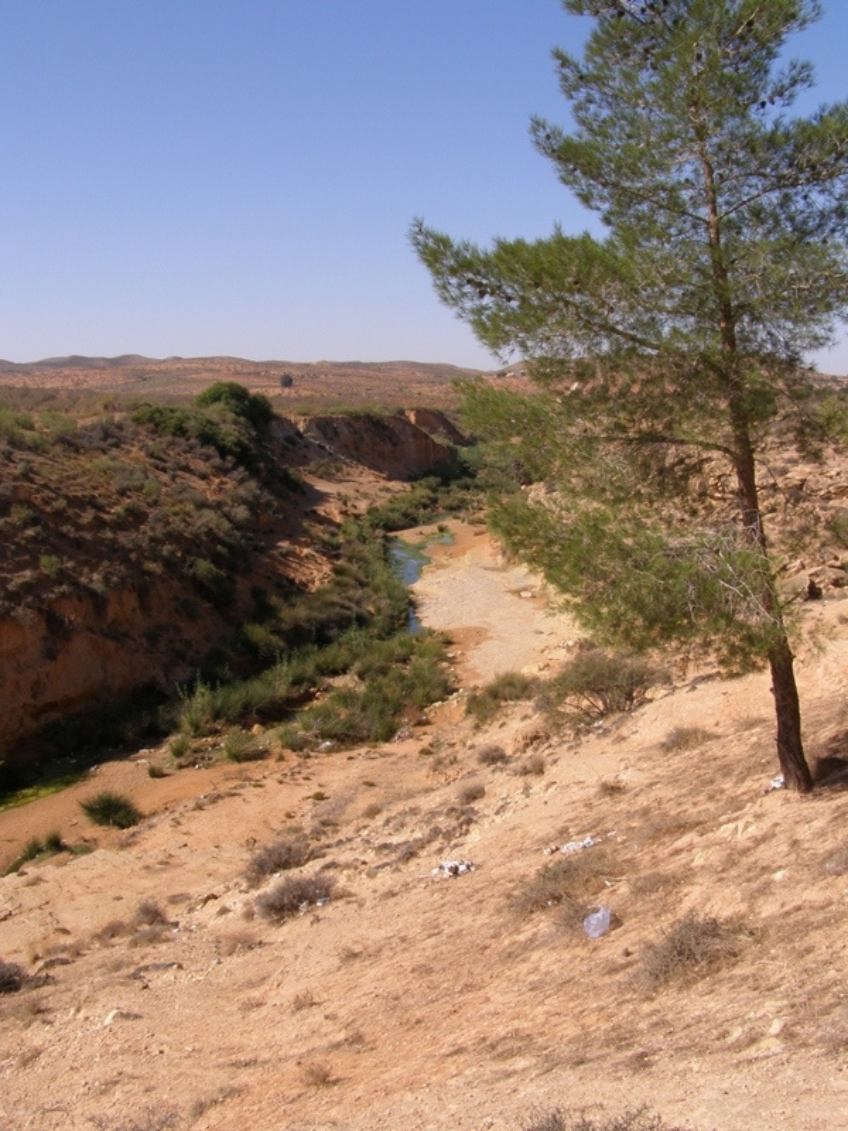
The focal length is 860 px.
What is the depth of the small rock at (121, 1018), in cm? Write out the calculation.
Edge pixels: (102, 1022), (139, 1013)
Physical size ≈ 33.9 cm
Size in the image = √((139 − 102)² + (1022 − 1013)²) = 38 px
Distance from the camera = focal length × physical size ÷ size in the image = 860 × 33.9 ÷ 38 = 767.2 cm
